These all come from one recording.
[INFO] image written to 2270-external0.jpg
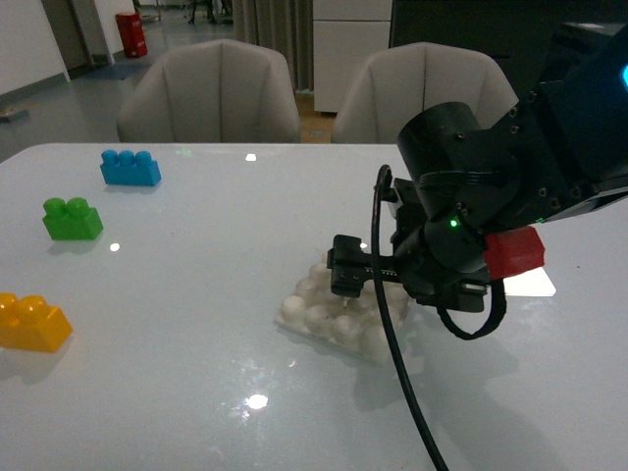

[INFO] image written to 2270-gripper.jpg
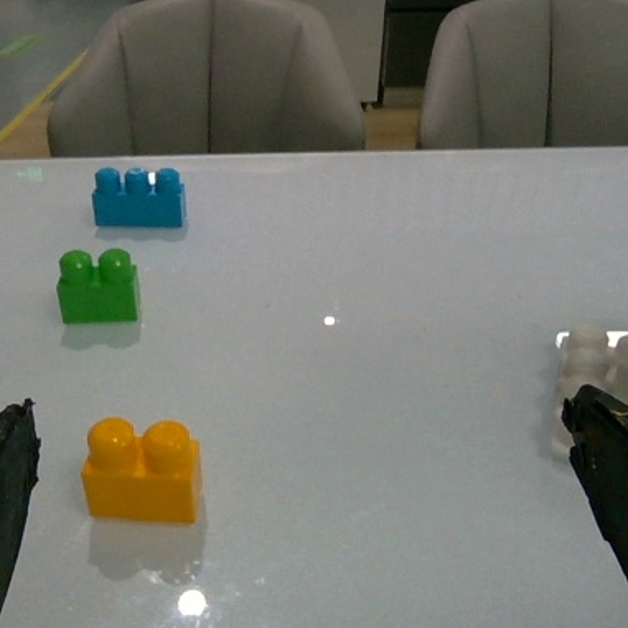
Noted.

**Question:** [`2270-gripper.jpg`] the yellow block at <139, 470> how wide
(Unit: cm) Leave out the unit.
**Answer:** 6.7

